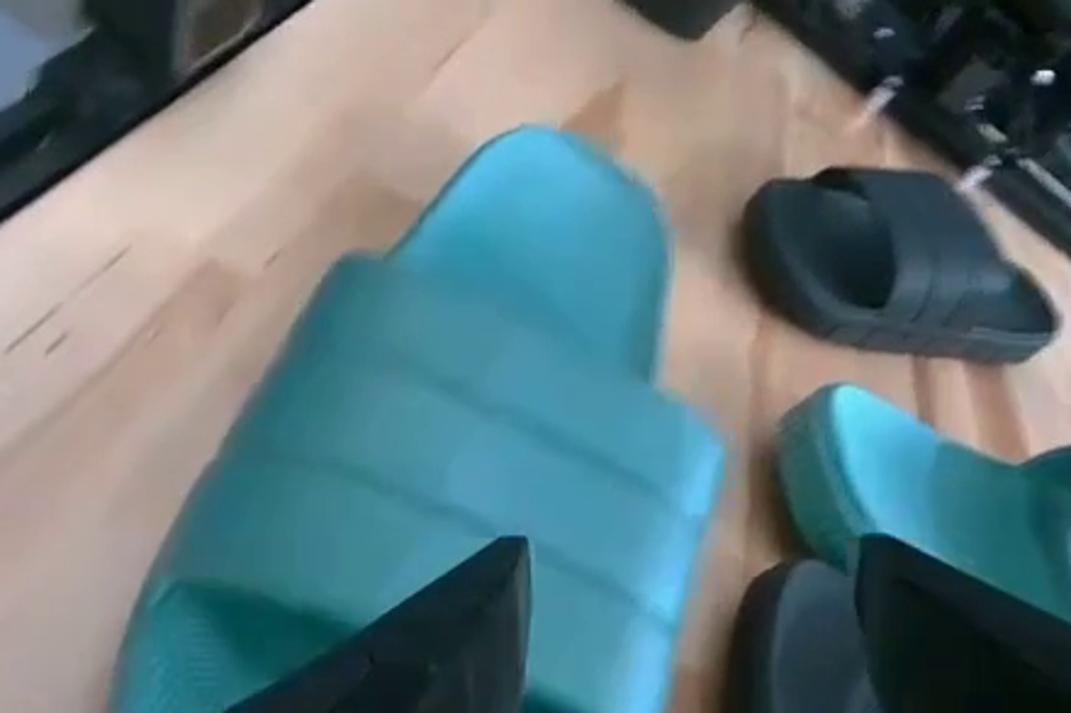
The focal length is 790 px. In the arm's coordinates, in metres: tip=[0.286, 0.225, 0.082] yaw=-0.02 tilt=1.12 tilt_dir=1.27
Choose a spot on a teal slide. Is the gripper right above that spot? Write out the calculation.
Teal slide: at (458, 419)
Spot straight below the gripper: (555, 682)
Error right in the image ≈ -0.028 m
Error up in the image ≈ 0.044 m
Image right, in the arm's axes = (cos(yaw), sin(yaw)) = (cos(-0.02), sin(-0.02)) = (1.000, -0.020)
Image up, in the arm's axes = (-sin(yaw), cos(yaw)) = (0.020, 1.000)
Move = error right × image right + error up × image up = -0.028 × (1.000, -0.020) + 0.044 × (0.020, 1.000) = (-0.027, 0.045) m
Target = tip + move = (0.286, 0.225) + (-0.027, 0.045) = (0.259, 0.270) m
Length of the move = √((-0.027)² + 0.045²) = 0.052 m
Lined up (within 0.02 m)? 0.052 ≥ 0.02, so no
